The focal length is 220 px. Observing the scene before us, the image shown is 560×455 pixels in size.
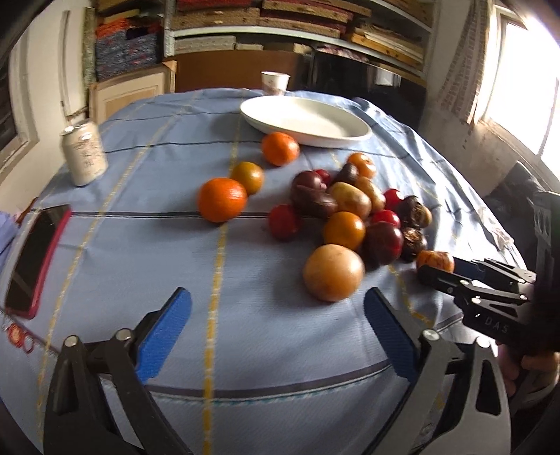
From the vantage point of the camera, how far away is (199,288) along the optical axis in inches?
6.05

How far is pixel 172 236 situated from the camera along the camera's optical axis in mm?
187

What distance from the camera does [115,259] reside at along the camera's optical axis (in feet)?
0.52

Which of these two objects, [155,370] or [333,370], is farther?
[333,370]

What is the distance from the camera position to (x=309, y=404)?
0.09 m

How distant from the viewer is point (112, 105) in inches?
36.54

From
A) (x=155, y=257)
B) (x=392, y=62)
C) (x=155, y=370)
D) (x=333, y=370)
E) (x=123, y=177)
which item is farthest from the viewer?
(x=392, y=62)

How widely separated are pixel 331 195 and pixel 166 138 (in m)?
0.30

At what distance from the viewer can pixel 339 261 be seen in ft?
0.49

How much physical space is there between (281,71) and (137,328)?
149.4 centimetres

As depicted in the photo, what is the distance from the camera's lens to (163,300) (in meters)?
0.14

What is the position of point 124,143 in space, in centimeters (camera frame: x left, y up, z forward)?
(29.0, 16.6, 30.8)

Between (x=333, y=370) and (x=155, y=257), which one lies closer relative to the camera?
(x=333, y=370)

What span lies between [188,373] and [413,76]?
6.553 feet

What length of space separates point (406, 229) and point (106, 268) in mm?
304

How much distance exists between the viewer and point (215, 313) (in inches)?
5.52

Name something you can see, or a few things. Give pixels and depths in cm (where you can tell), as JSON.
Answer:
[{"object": "phone", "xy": [35, 259]}, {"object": "orange", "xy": [222, 200], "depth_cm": 18.3}, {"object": "speckled fruit", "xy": [435, 261], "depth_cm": 15.9}]

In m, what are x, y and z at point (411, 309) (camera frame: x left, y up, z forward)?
(-0.115, -0.067, 0.149)
